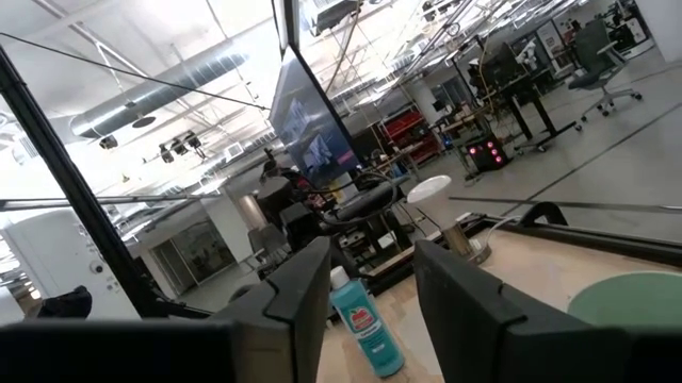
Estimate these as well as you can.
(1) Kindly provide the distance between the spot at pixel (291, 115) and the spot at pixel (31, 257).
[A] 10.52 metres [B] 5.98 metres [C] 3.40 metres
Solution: C
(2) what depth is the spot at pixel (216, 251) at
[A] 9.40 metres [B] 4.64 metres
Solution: B
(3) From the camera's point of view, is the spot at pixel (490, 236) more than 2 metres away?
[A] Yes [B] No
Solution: B
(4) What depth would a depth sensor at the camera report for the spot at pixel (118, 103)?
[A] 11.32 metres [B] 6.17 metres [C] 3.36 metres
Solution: C
